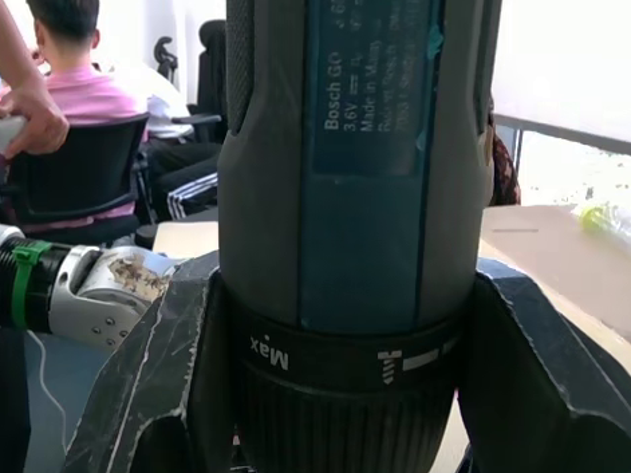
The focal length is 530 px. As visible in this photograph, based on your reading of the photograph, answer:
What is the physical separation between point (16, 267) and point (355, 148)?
32.3 centimetres

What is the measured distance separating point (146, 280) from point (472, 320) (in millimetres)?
288

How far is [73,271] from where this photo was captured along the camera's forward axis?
1.072 ft

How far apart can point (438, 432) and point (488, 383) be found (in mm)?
15

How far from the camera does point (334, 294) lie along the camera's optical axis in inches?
2.71

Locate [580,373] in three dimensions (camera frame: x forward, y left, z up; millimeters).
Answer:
(63, -31, -16)

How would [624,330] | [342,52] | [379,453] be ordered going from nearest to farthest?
[342,52] → [379,453] → [624,330]

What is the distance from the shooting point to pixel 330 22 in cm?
5.8

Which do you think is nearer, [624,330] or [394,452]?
[394,452]

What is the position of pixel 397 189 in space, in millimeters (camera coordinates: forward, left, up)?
(63, -10, 6)

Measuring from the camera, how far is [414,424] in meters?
0.079

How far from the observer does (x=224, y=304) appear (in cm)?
8.0

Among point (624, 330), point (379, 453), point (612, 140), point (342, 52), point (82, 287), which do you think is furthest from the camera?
point (612, 140)

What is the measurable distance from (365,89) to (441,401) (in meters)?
0.049

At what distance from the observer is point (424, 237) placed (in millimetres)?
67

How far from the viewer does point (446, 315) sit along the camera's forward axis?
75 mm

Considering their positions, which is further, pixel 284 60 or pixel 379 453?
pixel 379 453

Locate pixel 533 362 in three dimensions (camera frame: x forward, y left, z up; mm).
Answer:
(64, -26, -15)

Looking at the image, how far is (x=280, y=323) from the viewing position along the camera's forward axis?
72mm

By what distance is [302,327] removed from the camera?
71 millimetres
